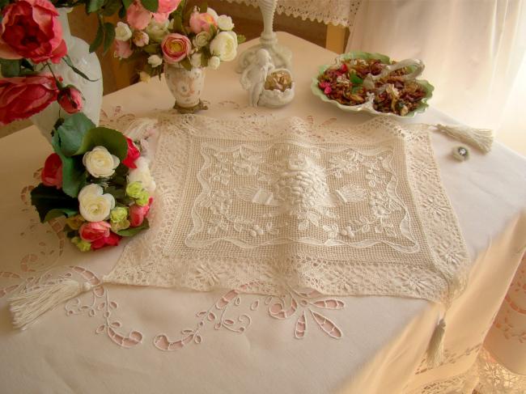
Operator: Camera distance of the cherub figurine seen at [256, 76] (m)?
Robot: It's 1.368 m away.
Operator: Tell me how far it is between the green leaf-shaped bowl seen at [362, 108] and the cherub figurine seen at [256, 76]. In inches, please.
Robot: Straight line: 8.0 in.
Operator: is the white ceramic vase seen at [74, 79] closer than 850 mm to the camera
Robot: no
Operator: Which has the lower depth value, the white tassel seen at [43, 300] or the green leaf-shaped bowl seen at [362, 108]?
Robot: Pretty sure it's the white tassel.
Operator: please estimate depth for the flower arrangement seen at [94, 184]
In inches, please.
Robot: It's about 41.8 in away.
